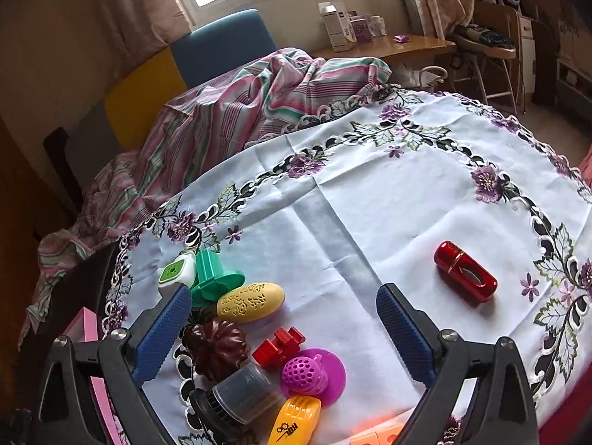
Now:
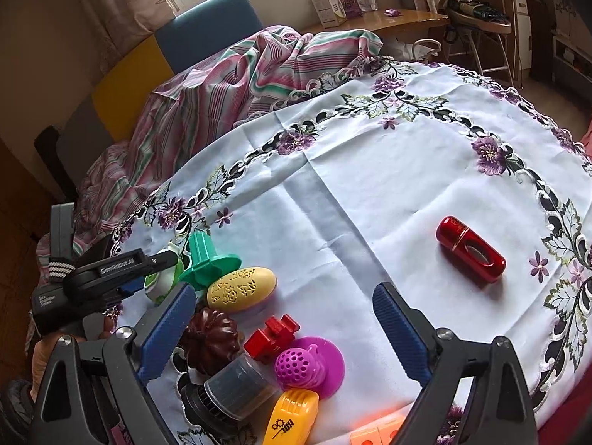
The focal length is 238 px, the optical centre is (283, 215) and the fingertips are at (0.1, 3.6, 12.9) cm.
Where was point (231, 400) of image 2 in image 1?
[238, 404]
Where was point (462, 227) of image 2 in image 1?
[458, 251]
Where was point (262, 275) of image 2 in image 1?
[271, 290]
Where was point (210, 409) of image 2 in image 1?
[218, 412]
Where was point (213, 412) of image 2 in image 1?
[221, 415]
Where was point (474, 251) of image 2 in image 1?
[468, 273]
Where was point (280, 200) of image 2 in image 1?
[289, 221]
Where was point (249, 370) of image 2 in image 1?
[257, 376]
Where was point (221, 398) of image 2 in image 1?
[229, 402]
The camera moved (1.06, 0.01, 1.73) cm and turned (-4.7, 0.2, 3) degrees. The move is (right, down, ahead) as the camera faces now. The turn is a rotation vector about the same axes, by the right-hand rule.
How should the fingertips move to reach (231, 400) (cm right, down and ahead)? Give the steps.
Same point in image 1: (238, 404)
Lens distortion: too large to triangulate
Estimated depth ≈ 12.9 cm
Right of the camera ≈ -3.7 cm
Down from the camera ≈ 13.3 cm
From the fingertips = (right, down, depth) - fingertips = (-3.7, 13.3, 12.9) - (0.1, 3.6, 12.9) = (-3.8, 9.7, 0.0) cm
Between the fingers? no
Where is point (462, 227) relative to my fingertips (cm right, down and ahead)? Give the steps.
Same point in image 1: (458, 251)
Lens distortion: too large to triangulate
Estimated depth ≈ 15.6 cm
Right of the camera ≈ 15.0 cm
Down from the camera ≈ 1.0 cm
From the fingertips = (right, down, depth) - fingertips = (15.0, 1.0, 15.6) - (0.1, 3.6, 12.9) = (14.9, -2.6, 2.7) cm
Between the fingers? no
